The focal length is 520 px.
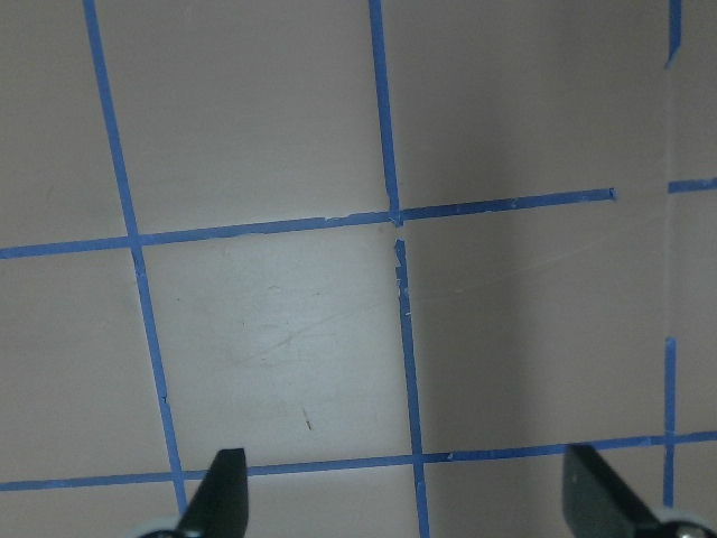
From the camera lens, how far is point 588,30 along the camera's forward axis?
1.406 ft

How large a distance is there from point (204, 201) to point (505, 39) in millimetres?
294

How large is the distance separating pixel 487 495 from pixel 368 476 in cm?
12.0

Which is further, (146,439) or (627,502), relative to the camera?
(146,439)

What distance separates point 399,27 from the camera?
0.434m

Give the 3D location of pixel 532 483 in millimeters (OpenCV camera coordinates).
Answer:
(168, 209, 510)

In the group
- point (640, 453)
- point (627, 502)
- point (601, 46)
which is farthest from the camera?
point (640, 453)

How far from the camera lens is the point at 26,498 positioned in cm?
53.2

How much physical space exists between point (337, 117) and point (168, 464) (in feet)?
1.235

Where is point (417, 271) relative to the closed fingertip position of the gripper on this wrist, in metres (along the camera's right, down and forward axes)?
(0.038, -0.057, 0.313)

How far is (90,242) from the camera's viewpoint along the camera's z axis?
0.478m

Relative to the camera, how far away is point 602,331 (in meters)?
0.478

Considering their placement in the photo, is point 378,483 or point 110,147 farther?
point 378,483

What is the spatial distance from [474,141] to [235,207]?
0.718 ft

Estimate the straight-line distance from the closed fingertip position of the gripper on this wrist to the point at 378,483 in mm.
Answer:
388

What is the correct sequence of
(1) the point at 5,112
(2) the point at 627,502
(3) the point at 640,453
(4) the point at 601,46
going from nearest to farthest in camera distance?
(2) the point at 627,502 < (4) the point at 601,46 < (1) the point at 5,112 < (3) the point at 640,453

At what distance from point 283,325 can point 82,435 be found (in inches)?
9.30

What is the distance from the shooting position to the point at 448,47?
1.429ft

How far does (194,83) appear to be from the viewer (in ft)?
1.471

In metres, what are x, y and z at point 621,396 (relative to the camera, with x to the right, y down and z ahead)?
(0.245, 0.118, 0.489)

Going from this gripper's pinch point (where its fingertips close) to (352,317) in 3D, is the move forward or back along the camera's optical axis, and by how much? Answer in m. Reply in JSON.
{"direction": "forward", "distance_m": 0.324}

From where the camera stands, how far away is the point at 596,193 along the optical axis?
1.489 ft

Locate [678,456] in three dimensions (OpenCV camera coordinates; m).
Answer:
(0.305, 0.179, 0.499)

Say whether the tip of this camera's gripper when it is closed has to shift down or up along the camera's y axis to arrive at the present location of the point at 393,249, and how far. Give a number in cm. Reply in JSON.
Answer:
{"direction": "up", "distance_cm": 7.7}

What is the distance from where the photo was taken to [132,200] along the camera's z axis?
470mm
